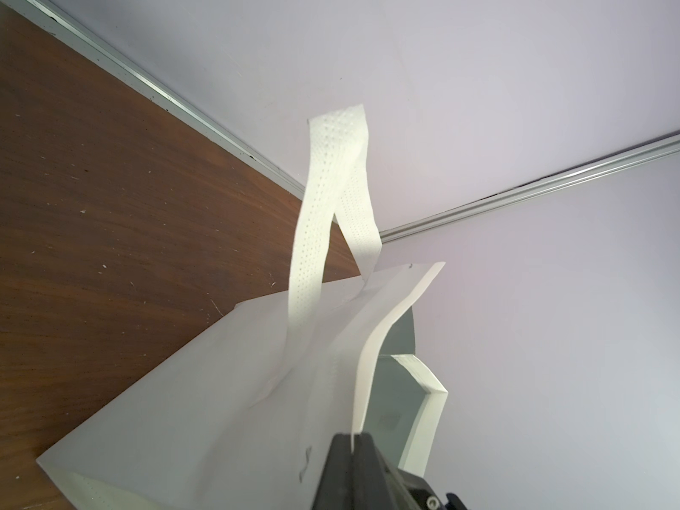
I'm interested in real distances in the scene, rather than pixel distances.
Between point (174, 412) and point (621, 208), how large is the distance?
2.855ft

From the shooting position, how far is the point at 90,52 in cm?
34.4

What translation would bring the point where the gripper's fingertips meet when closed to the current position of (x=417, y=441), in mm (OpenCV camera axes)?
(80, 133, 202)

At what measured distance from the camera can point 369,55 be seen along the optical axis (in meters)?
0.399

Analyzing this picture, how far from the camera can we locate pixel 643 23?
1.243 feet

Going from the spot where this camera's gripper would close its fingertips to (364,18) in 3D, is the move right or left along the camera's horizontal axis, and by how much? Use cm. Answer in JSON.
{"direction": "right", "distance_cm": 2.7}

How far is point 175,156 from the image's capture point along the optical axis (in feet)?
1.321

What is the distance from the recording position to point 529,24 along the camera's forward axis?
1.219 feet

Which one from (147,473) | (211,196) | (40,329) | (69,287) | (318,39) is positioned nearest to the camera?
(147,473)

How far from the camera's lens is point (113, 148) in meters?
0.339

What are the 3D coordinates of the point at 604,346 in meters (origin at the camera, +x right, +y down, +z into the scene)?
(0.558, 0.180, 0.567)

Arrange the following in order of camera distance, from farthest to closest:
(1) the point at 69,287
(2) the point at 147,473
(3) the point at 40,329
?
(1) the point at 69,287
(3) the point at 40,329
(2) the point at 147,473

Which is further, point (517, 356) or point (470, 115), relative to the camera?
point (517, 356)

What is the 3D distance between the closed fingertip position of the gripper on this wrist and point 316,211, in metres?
0.079

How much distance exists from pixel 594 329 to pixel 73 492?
0.834m

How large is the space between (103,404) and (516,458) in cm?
75.1

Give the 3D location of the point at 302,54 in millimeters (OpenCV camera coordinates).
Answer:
(-48, -246, 392)

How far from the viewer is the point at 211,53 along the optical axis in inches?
15.01

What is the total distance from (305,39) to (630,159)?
2.396 ft

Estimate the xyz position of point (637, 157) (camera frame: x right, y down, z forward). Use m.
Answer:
(0.654, -0.202, 0.610)

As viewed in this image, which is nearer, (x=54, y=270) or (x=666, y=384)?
(x=54, y=270)

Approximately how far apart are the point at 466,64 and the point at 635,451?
725 millimetres

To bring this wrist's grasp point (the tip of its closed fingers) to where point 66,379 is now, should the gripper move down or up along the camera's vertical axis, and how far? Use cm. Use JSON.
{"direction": "down", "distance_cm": 4.5}

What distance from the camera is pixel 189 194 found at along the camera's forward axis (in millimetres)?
406

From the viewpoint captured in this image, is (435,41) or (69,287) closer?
(69,287)

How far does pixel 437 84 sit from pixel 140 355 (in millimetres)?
515

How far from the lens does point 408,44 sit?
388mm
